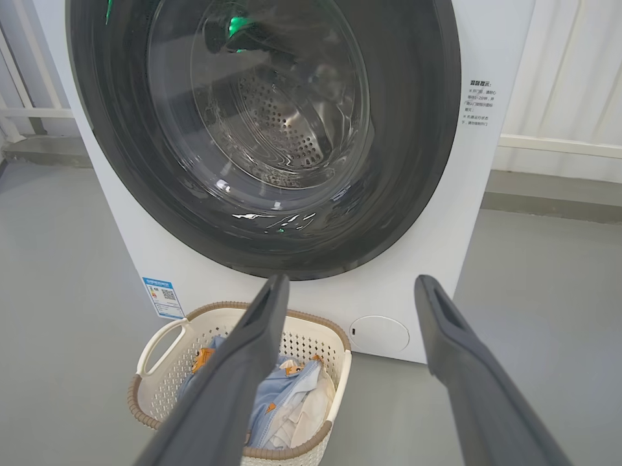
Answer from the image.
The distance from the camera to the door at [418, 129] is 31 cm.
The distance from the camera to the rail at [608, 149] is 93 cm.
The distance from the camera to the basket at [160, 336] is 47 cm.
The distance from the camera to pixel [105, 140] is 44 cm.
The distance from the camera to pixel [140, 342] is 64 cm.
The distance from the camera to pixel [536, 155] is 107 cm.
